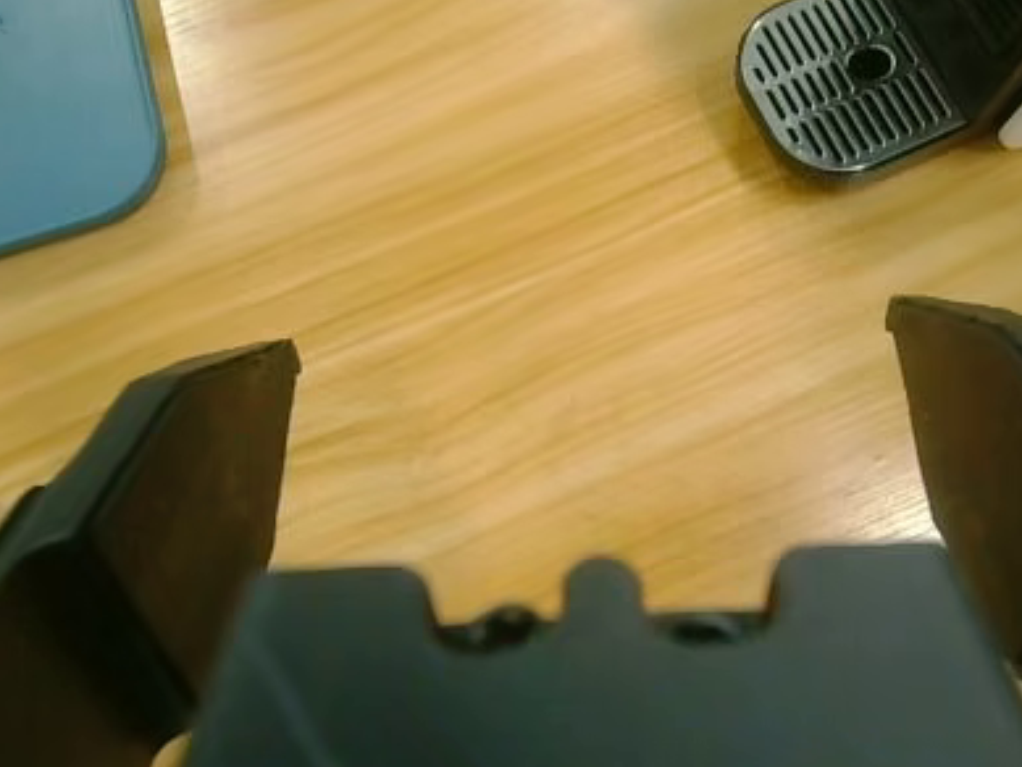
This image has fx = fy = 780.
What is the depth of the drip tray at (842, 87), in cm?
34.1
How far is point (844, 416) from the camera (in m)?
0.320
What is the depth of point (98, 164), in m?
0.345
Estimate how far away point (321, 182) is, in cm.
34.6
